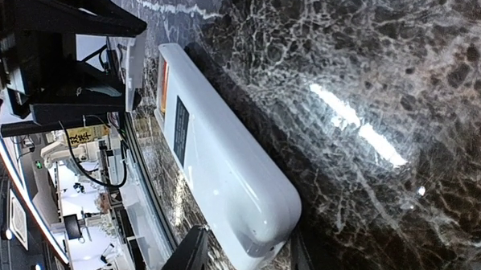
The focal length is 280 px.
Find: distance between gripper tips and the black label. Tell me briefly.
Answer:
0.068 metres in a straight line.
